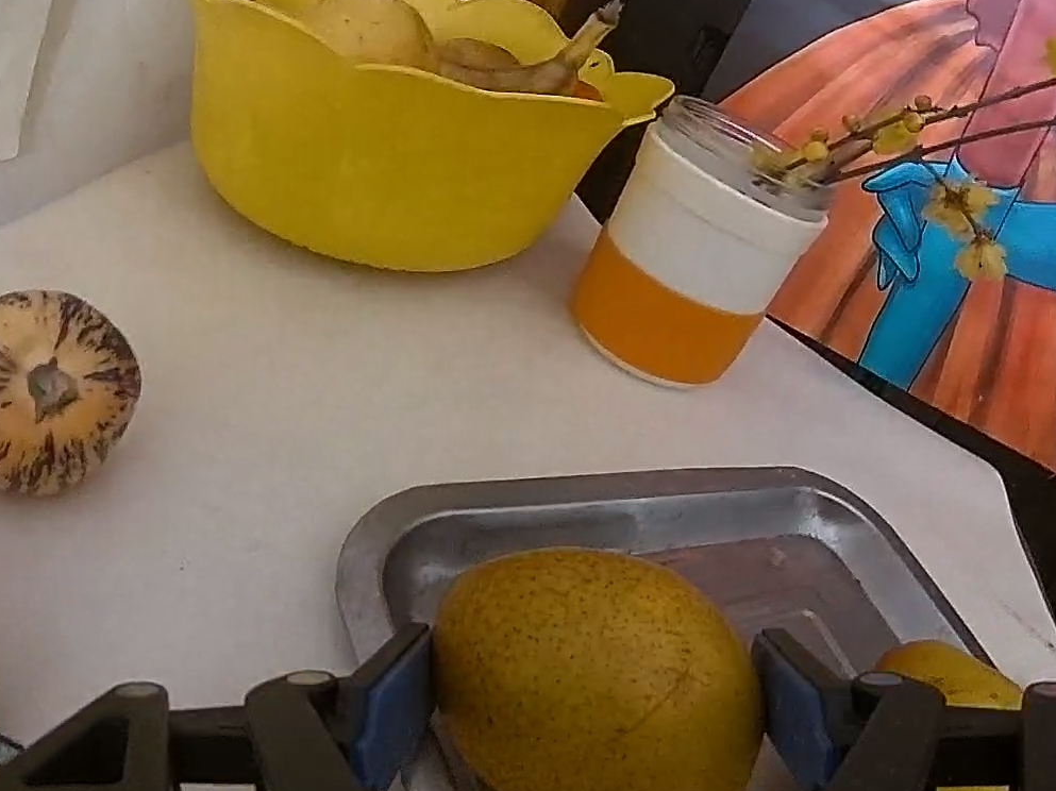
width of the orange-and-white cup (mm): 74
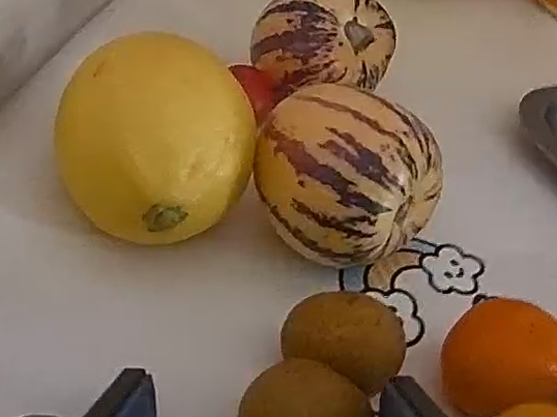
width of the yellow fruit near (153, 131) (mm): 51
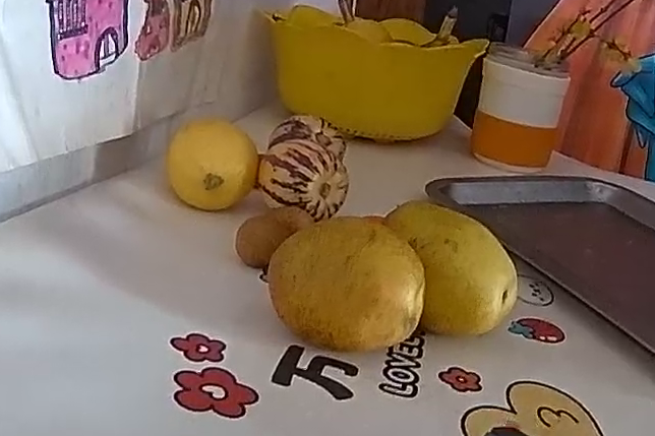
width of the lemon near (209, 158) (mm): 53
